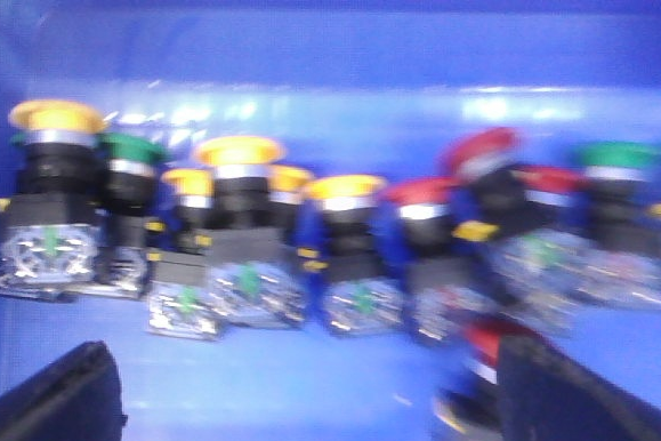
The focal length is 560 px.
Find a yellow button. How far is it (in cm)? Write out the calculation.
Location: (34, 114)
Opposite edges: (57, 127), (58, 99)
Apparent size = sqrt((58 - 57)^2 + (127 - 99)^2) = 28 px
Actual size ≈ 1.2 cm
Depth = focal length * actual size / apparent size = 560 * 1.2 / 28 = 24.0 cm
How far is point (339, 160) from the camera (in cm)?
29.7
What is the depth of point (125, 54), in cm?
30.7
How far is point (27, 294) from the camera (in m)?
0.259
